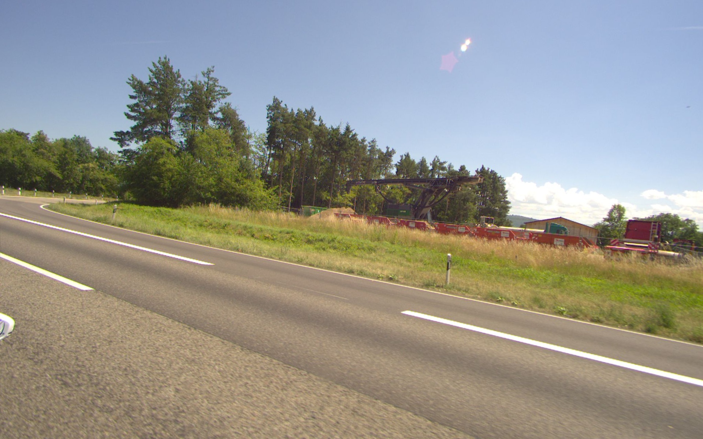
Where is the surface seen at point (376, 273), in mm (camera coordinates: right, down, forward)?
(834, 1527, 13037)

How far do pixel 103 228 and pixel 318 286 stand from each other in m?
14.9

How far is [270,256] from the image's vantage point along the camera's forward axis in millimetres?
14365

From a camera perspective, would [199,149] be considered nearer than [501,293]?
No

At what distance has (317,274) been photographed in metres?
11.1

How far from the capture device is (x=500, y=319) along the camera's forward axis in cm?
762

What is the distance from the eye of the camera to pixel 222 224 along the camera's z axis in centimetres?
2625

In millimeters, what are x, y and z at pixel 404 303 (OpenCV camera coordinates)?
(1146, 1597, 8078)

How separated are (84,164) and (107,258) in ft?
269

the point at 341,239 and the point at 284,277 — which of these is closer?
the point at 284,277

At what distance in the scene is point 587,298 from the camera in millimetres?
11924

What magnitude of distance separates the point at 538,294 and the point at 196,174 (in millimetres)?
39291

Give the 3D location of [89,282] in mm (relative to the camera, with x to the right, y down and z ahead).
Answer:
(-4627, 898, 6336)

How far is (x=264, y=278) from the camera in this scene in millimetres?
9103

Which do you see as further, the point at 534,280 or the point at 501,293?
the point at 534,280

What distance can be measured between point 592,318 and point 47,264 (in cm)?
1241

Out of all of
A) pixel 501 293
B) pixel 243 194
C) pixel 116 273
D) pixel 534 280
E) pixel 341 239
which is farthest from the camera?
pixel 243 194

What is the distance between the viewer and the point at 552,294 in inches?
478

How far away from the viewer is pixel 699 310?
11630 millimetres

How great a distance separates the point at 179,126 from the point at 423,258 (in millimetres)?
43196

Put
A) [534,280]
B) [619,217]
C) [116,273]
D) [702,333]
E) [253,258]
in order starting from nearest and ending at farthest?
1. [116,273]
2. [702,333]
3. [253,258]
4. [534,280]
5. [619,217]

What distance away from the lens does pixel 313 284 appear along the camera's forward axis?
9.17m

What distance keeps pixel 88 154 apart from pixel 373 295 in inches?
3452
